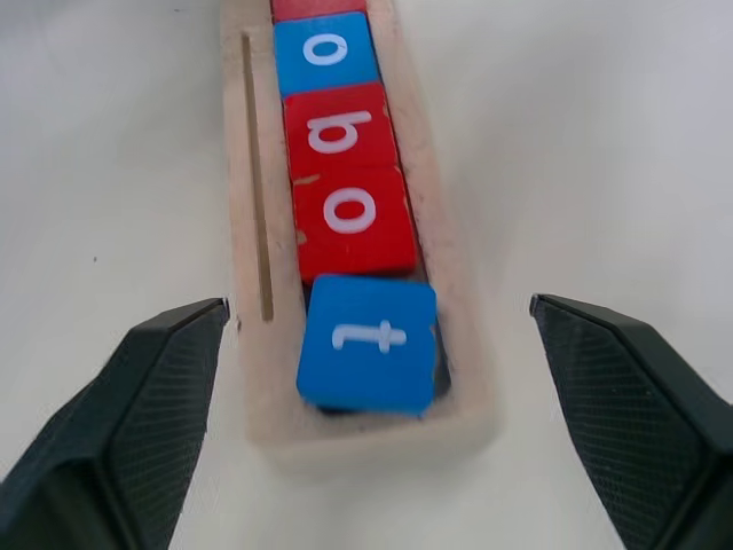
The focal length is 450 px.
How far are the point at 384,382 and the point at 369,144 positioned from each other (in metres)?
0.064

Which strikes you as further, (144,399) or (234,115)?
(234,115)

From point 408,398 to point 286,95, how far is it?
0.093m

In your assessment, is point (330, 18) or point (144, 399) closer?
point (144, 399)

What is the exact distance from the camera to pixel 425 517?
11.1 cm

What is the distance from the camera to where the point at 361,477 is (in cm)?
11.3

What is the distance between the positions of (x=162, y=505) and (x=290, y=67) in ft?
0.395

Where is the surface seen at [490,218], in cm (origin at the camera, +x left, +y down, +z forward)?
(-3.9, -1.7, 13.5)

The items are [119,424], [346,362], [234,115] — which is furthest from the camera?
[234,115]

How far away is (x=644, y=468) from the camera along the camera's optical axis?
65mm

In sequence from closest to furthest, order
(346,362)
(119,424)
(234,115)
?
(119,424) < (346,362) < (234,115)

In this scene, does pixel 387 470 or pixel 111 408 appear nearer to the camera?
pixel 111 408

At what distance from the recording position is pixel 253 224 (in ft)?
0.412

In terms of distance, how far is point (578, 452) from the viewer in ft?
0.277

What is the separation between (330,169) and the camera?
12.1 cm

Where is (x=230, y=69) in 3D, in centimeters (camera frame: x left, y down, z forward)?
(4.3, -6.8, 15.0)

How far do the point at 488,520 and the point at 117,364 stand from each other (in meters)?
0.092

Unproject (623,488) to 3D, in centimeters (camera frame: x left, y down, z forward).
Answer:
(-4.1, 3.4, 7.0)

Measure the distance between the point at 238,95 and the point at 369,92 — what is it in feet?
0.146

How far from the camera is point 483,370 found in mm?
113

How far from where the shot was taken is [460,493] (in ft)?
0.363

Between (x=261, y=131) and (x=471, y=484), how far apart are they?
0.114 meters

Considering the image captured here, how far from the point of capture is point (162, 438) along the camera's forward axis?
2.68 inches
